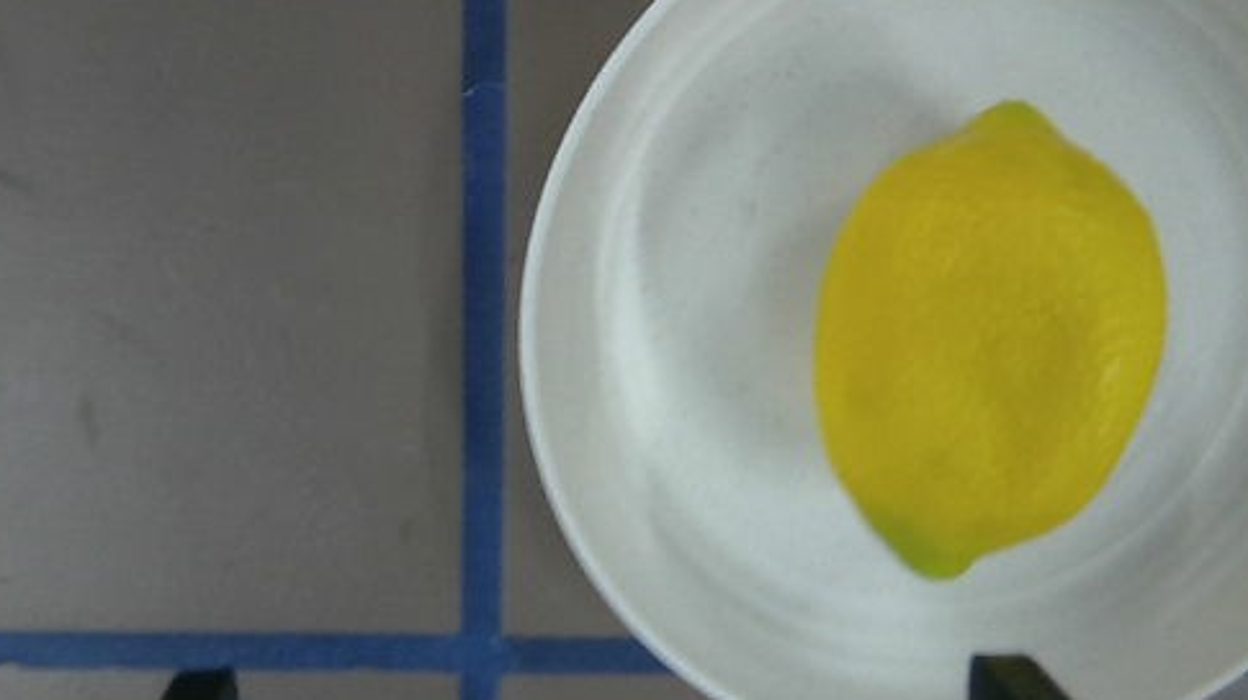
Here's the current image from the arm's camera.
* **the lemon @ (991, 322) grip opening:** 2.8 inches
